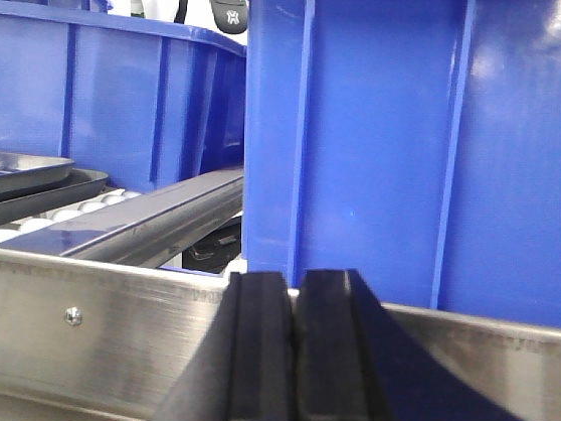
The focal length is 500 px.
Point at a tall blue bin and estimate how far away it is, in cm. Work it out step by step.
Pixel: (139, 99)
Endpoints: (91, 168), (112, 16)
Apparent size = √((112 − 91)² + (168 − 16)²) = 153 px
True size ≈ 15.4 cm
Depth = focal length × true size ÷ apparent size = 500 × 15.4 ÷ 153 = 50.3 cm
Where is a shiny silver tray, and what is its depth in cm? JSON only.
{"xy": [36, 369], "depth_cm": 24.1}
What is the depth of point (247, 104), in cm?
23.7
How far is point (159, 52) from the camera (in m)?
0.475
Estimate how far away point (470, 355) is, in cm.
21.5
